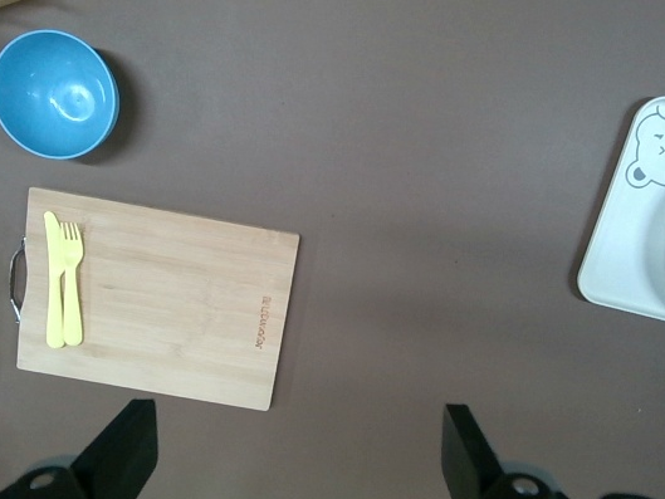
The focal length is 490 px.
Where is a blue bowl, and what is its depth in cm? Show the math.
Position in the image: (54, 93)
Opposite edges: (6, 130), (101, 58)
Apparent span = sqrt((101 - 6)^2 + (130 - 58)^2) = 119 px
Actual span: about 13.2 cm
Depth = focal length * actual span / apparent span = 490 * 13.2 / 119 = 54.4 cm
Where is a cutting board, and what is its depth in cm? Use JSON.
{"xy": [156, 297], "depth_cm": 61.0}
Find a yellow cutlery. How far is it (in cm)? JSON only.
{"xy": [54, 279], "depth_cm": 59.6}
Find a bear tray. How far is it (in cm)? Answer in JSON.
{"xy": [629, 254], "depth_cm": 62.3}
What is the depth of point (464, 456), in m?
0.125
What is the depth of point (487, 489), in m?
0.111
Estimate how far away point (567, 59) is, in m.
0.581
